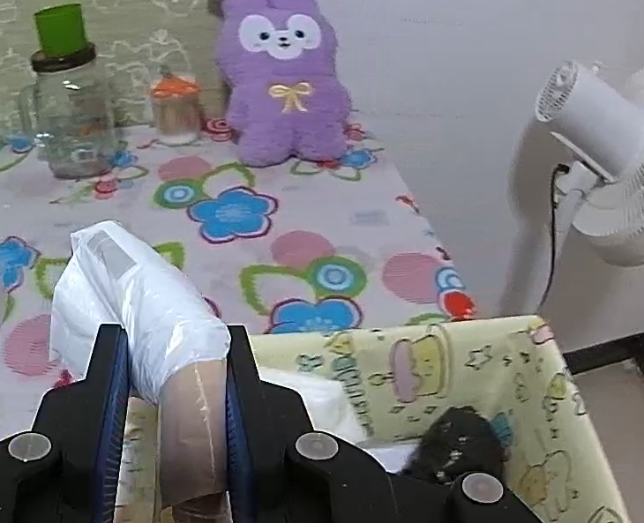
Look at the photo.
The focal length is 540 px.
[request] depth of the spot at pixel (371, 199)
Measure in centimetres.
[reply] The spot at pixel (371, 199) is at a depth of 52.9 centimetres.
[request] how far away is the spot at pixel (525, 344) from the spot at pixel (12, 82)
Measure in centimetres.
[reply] The spot at pixel (525, 344) lies at a distance from the spot at pixel (12, 82) of about 66.1 centimetres.
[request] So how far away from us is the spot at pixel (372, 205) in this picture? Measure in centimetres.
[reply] Judging by eye, the spot at pixel (372, 205) is 52.3 centimetres from the camera.
